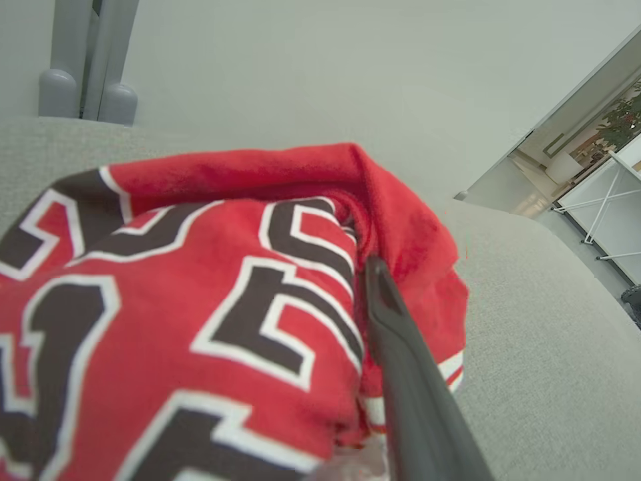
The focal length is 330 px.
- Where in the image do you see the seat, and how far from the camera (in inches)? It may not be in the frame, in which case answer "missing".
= (565, 347), 14.5 inches
